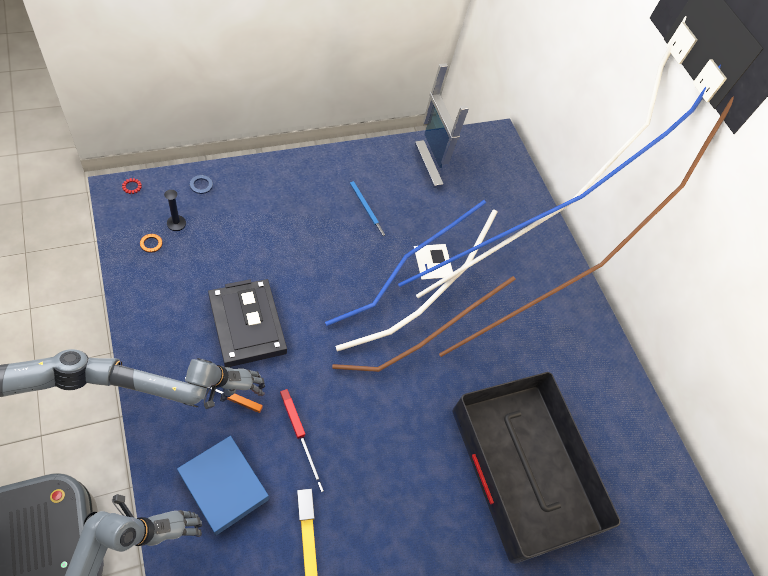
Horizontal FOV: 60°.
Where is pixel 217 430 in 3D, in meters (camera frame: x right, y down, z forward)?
(-0.526, 0.450, 2.082)

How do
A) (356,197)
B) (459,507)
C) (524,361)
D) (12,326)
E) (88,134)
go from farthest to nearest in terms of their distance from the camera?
(88,134) → (12,326) → (356,197) → (524,361) → (459,507)

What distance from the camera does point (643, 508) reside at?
2.172m

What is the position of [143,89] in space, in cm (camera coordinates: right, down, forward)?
(-110.0, -90.8, 301.4)

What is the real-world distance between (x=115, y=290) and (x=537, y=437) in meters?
1.529

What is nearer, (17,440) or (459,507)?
(459,507)

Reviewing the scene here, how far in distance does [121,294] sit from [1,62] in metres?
2.182

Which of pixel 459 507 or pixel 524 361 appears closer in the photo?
pixel 459 507

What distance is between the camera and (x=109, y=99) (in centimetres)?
300.2

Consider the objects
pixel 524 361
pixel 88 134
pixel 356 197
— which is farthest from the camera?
pixel 88 134

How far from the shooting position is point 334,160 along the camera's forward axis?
106.60 inches

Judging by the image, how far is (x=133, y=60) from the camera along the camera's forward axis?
286.4 cm

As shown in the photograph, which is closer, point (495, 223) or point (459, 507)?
point (459, 507)

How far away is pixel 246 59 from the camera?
3.051 m

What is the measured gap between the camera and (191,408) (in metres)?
2.104

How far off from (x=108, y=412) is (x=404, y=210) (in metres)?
1.489

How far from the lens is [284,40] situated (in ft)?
9.926

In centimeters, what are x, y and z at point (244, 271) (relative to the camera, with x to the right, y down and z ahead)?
(-50.5, -6.0, 238.3)

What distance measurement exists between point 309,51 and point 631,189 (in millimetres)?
1654

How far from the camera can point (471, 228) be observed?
104.02 inches

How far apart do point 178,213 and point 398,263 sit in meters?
0.845

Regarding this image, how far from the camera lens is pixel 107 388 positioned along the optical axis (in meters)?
2.798

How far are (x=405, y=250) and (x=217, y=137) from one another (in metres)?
1.446
